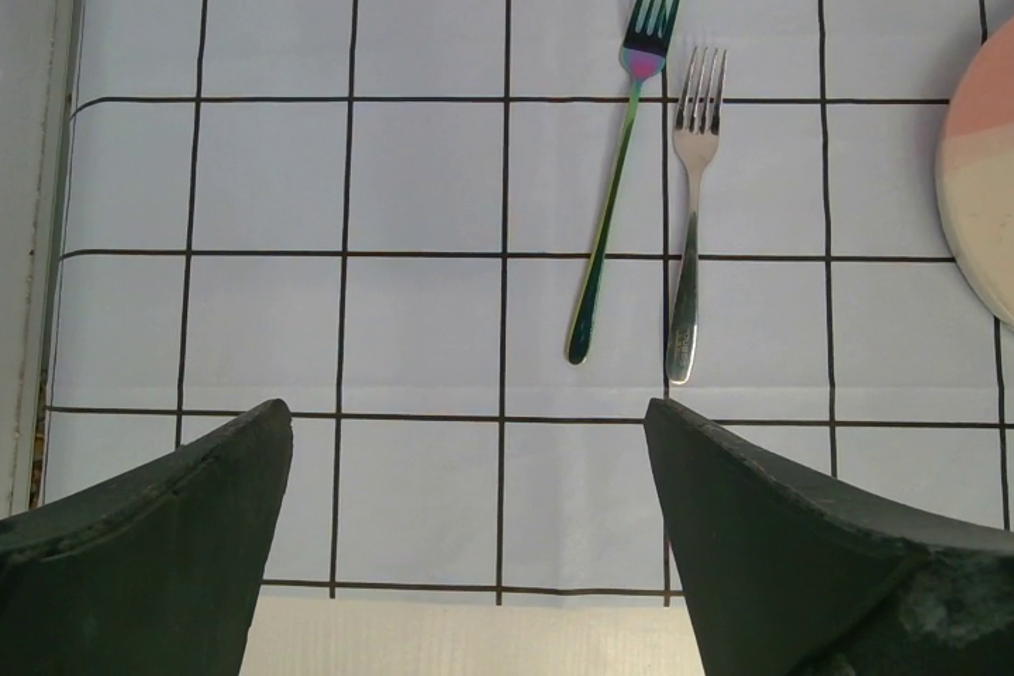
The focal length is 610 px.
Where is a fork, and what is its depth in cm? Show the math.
Position in the image: (697, 109)
Endpoints: (671, 382), (704, 48)
Size in the image = sqrt((704 - 671)^2 + (382 - 48)^2) = 336 px
Actual size ≈ 17.6 cm
Distance = focal length * actual size / size in the image = 610 * 17.6 / 336 = 32.0 cm
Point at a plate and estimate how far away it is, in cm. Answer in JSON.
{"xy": [1004, 141], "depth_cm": 30.0}
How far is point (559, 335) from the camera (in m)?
0.307
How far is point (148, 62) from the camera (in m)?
0.326
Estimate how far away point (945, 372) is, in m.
0.299
